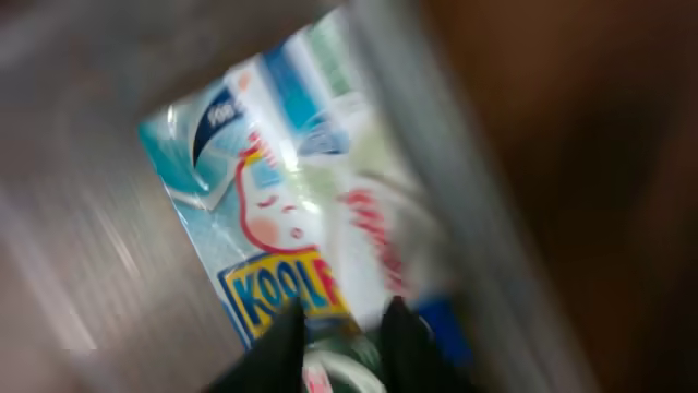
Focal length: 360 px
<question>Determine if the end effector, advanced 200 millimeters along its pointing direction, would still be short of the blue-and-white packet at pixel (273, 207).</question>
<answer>no</answer>
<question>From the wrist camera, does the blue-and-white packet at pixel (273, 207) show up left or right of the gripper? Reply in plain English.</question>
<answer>My answer: left.</answer>
